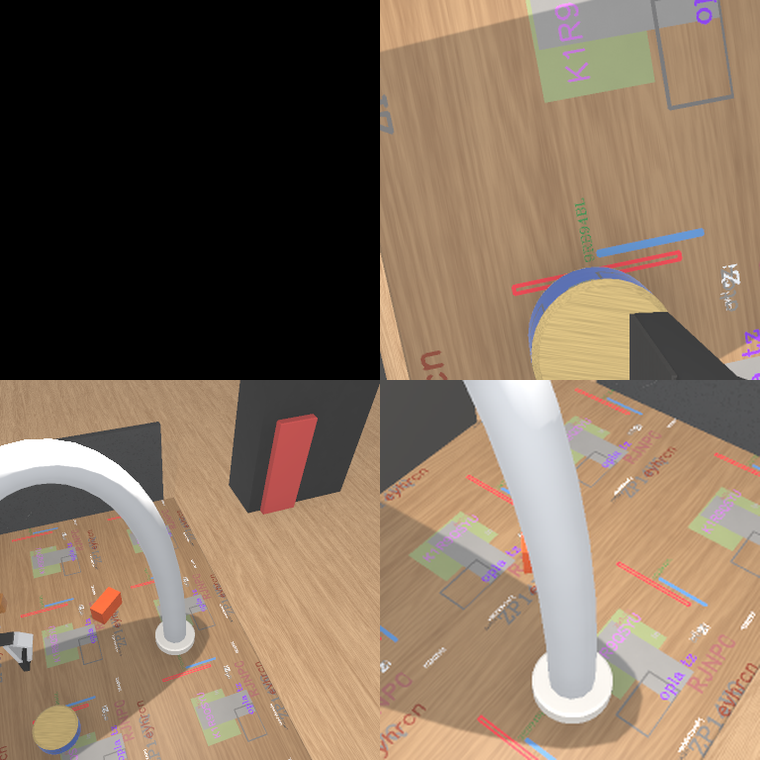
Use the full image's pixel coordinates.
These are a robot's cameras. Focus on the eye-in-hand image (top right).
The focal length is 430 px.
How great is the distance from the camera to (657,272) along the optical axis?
28.2cm

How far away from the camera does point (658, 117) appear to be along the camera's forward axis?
0.274 meters

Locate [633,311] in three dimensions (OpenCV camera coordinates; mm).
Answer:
(35, 68, 244)

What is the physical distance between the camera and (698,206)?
0.927 ft

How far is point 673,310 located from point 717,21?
185mm

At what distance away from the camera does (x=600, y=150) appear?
270 mm

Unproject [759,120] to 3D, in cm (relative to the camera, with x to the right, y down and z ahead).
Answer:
(11.9, -4.4, 28.5)

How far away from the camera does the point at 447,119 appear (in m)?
0.253

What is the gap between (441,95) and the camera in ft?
0.824

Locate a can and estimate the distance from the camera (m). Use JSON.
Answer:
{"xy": [587, 331], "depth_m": 0.241}

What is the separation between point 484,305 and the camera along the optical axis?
0.265 m

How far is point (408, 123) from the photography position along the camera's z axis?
249 mm
